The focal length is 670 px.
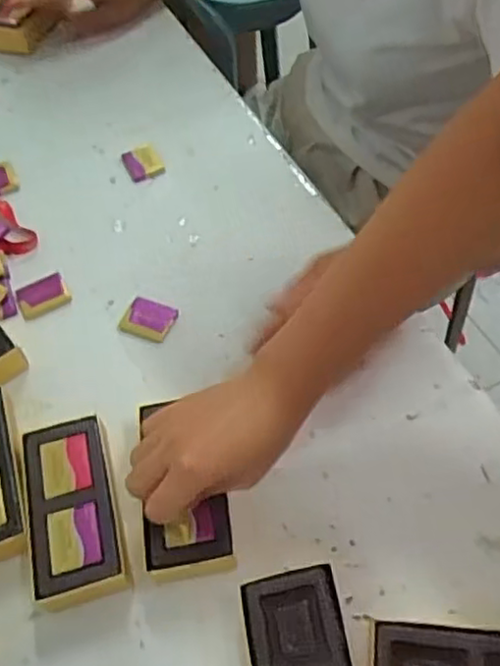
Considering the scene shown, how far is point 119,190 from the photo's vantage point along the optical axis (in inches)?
24.56

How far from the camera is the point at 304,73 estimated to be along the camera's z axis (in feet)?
2.688

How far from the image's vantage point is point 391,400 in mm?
494

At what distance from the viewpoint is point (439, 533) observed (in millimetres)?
446

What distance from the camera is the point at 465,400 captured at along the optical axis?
1.627 ft

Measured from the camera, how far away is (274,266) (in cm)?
56.8

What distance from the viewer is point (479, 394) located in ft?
1.629

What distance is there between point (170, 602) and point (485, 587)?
0.200 metres

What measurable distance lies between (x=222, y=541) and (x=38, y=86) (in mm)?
526

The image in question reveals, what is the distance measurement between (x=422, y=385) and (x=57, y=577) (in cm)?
28.2

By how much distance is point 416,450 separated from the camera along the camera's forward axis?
479 mm

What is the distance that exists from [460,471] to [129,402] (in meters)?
0.247

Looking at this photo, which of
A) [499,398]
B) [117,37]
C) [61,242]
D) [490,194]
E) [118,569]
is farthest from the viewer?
[499,398]

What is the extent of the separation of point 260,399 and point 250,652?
5.66 inches

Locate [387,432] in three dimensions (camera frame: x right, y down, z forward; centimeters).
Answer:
(10.0, 7.2, 48.6)

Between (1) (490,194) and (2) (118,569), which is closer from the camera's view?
(1) (490,194)

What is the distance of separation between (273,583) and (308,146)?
52.4cm

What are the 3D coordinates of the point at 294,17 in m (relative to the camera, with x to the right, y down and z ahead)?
(0.087, -0.618, 1.281)

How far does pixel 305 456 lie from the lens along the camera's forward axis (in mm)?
477

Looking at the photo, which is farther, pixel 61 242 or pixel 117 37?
pixel 117 37

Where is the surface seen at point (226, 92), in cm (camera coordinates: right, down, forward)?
(-2.5, -25.6, 70.2)

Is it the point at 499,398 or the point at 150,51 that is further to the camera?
the point at 499,398

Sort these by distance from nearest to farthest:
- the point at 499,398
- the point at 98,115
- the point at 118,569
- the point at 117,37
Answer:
the point at 118,569 → the point at 98,115 → the point at 117,37 → the point at 499,398
